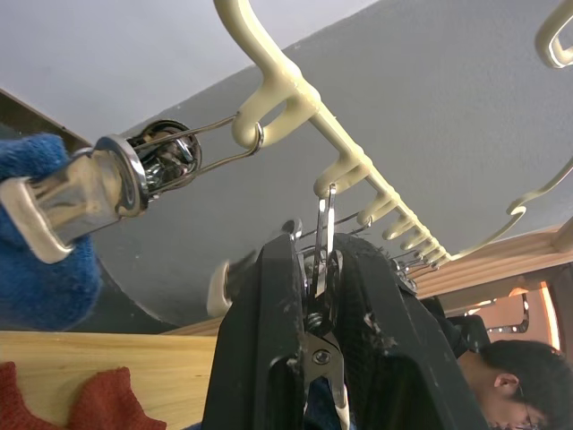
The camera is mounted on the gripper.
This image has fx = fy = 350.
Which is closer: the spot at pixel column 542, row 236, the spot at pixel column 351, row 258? the spot at pixel column 351, row 258
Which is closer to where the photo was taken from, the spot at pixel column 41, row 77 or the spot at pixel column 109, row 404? the spot at pixel column 109, row 404
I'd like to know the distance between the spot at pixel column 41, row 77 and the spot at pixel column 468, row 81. 99.4 cm
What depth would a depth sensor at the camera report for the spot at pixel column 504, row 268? 43.7 cm
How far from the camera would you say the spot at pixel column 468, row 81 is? 71.6 cm
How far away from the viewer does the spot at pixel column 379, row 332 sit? 6.1 cm
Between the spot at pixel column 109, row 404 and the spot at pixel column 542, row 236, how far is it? 48.6 cm
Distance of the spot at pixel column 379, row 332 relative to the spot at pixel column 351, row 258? 2.1 cm
